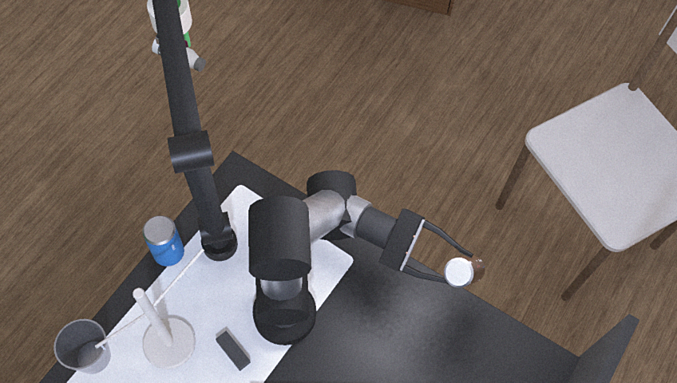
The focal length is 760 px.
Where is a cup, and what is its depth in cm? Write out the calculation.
Position in the image: (81, 347)
Opposite edges: (73, 321), (88, 373)
Size in the image = √((88 − 73)² + (373 − 321)²) = 54 px
Real size ≈ 9.5 cm
Depth = focal length × real size ÷ size in the image = 760 × 9.5 ÷ 54 = 133.7 cm
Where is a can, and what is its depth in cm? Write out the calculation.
Position in the image: (163, 240)
Opposite edges: (149, 248), (177, 233)
Size in the image = √((177 − 149)² + (248 − 233)²) = 32 px
Real size ≈ 6.3 cm
Depth = focal length × real size ÷ size in the image = 760 × 6.3 ÷ 32 = 149.6 cm
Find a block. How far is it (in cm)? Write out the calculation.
Position in the image: (232, 350)
Opposite edges: (220, 335), (245, 366)
Size in the image = √((245 − 220)² + (366 − 335)²) = 40 px
Real size ≈ 8.1 cm
Depth = focal length × real size ÷ size in the image = 760 × 8.1 ÷ 40 = 153.9 cm
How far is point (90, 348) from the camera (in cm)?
139.4
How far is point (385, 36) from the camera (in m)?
2.980
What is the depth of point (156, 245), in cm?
150.9
